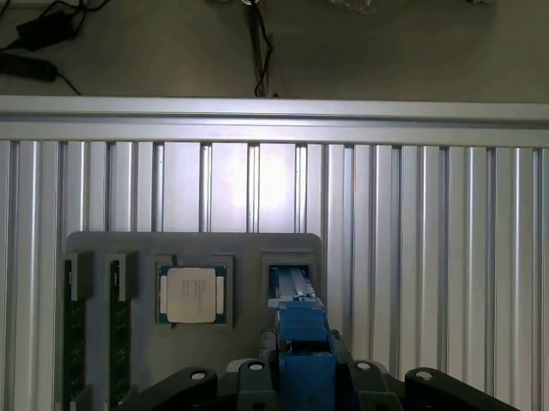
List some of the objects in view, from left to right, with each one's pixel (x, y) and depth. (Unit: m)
1. black power adapter: [33, 68], 1.097 m
2. black power adapter: [45, 31], 1.101 m
3. green RAM module: [74, 336], 0.254 m
4. green RAM module: [120, 317], 0.254 m
5. gray plastic board: [158, 351], 0.268 m

